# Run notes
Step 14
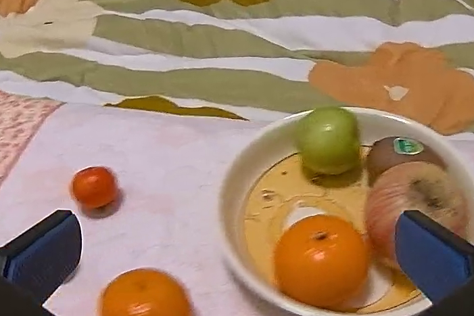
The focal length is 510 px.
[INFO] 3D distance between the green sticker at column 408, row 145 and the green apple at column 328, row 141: 0.062 m.
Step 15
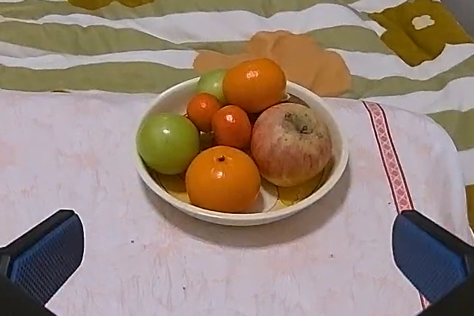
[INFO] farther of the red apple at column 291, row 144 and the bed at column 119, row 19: The bed.
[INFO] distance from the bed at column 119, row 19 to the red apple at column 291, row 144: 0.719 m.
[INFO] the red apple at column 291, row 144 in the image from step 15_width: 0.072 m.
